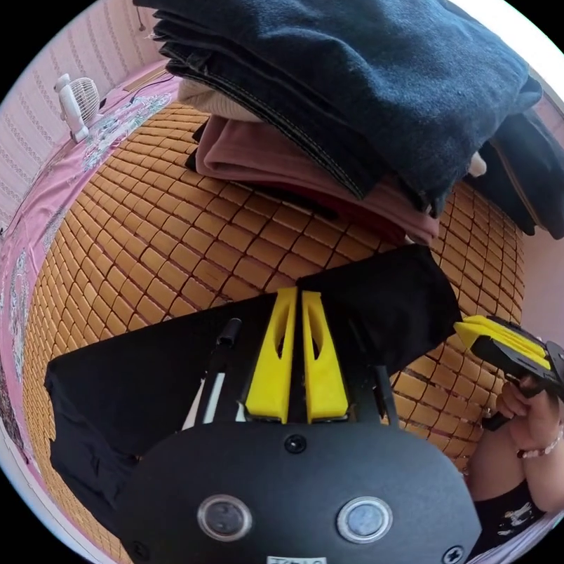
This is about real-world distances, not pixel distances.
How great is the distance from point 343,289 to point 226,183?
183mm

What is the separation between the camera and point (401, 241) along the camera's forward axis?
0.576 ft

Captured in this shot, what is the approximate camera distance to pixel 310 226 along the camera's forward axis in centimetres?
19.6

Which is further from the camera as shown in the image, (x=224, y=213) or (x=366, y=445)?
(x=224, y=213)

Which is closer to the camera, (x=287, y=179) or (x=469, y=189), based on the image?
(x=287, y=179)

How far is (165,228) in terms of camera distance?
20.9 cm

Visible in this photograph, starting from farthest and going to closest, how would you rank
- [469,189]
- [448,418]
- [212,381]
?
[469,189]
[448,418]
[212,381]

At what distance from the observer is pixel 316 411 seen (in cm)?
5.8

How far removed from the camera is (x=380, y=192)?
128 millimetres

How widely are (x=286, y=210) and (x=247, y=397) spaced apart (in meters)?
0.184

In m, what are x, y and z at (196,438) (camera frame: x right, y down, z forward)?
(-0.027, 0.046, 0.045)

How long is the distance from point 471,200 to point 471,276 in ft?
0.466

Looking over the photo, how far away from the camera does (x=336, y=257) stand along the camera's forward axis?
0.609ft

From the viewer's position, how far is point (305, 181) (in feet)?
0.446

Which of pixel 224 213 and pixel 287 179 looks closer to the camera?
pixel 287 179

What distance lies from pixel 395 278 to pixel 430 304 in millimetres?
48

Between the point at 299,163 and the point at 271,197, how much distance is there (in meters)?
0.086

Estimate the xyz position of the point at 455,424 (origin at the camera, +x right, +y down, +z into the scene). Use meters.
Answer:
(0.188, 0.159, 0.127)

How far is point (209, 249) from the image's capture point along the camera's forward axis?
0.647ft

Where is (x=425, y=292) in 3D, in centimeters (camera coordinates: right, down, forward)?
(14.3, 1.0, 16.5)

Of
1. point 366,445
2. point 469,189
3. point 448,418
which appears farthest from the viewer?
point 469,189

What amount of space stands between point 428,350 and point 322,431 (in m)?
0.173

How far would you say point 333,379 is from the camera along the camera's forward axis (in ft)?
0.219
